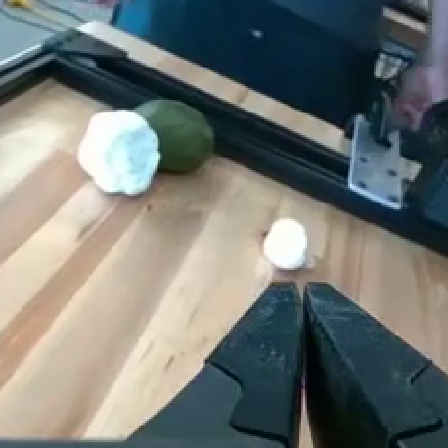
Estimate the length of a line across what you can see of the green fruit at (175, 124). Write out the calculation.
Actual size ≈ 5.7 cm
Edge pixels: (166, 100), (194, 169)
Size in pixels = sqrt((194 - 166)^2 + (169 - 100)^2) = 74 px
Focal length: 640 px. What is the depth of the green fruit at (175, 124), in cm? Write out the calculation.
Depth = focal length * actual size / size in pixels = 640 * 5.7 / 74 = 49.3 cm
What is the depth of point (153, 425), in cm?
6.1
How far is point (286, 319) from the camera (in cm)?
8.7
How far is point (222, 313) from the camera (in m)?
0.388
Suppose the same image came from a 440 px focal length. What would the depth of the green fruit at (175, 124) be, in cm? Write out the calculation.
Depth = focal length * actual size / size in pixels = 440 * 5.7 / 74 = 33.9 cm
